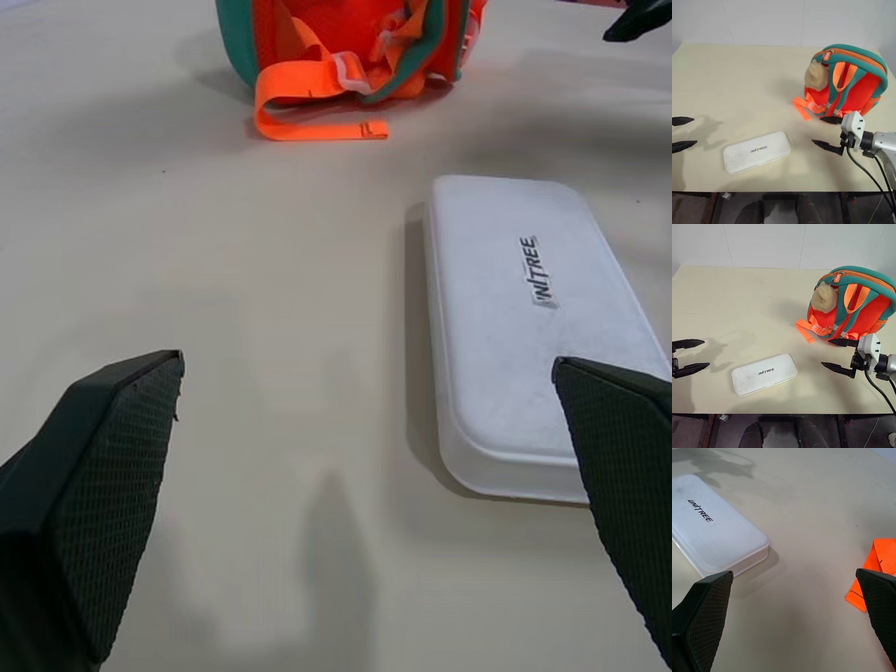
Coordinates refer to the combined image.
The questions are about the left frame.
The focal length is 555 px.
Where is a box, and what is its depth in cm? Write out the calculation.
Position in the image: (532, 331)
Endpoints: (432, 346), (652, 329)
Size in pixels = √((652 − 432)² + (346 − 329)²) = 221 px
True size ≈ 8.5 cm
Depth = focal length × true size ÷ size in pixels = 555 × 8.5 ÷ 221 = 21.3 cm
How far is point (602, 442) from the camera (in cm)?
8.6
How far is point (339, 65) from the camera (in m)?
0.378
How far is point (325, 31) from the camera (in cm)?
38.8
